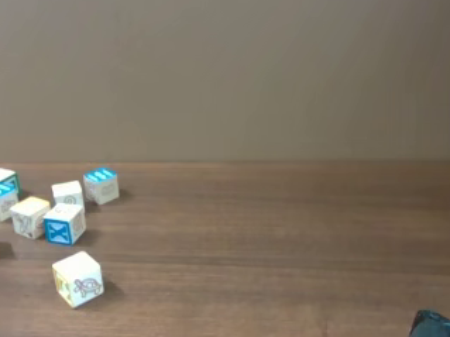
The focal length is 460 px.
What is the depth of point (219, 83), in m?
0.601
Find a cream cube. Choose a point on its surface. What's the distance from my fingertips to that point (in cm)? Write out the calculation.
Where the fingertips would meet: pixel (186, 331), depth ≈ 9.5 cm
Cream cube: pixel (30, 209), depth ≈ 47.2 cm
Forward = object depth − fingertip depth = 47.2 − 9.5 = 37.7 cm
Right of the fingertips ≈ -16.2 cm
Down from the fingertips ≈ 1.2 cm
Straight-line distance = √(forward² + right² + down²) = √(37.7² + (-16.2)² + 1.2²) = 41.1 cm
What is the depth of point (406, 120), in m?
0.608
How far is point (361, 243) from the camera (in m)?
0.447
